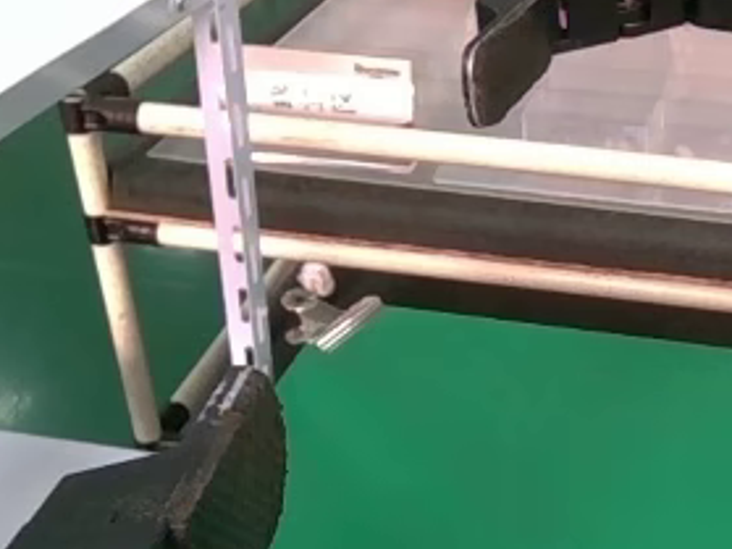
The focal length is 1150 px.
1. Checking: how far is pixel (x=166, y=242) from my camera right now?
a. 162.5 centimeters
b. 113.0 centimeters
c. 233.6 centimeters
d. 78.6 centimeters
b
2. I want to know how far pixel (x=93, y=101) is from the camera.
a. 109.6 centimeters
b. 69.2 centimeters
a
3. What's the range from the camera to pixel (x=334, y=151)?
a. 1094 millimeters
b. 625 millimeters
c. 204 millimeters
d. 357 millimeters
a
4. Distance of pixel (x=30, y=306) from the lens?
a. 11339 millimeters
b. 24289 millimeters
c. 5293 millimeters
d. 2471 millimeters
d
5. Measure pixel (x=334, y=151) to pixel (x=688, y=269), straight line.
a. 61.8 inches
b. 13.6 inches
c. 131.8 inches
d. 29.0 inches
b
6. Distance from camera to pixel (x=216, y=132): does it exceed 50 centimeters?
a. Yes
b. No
a
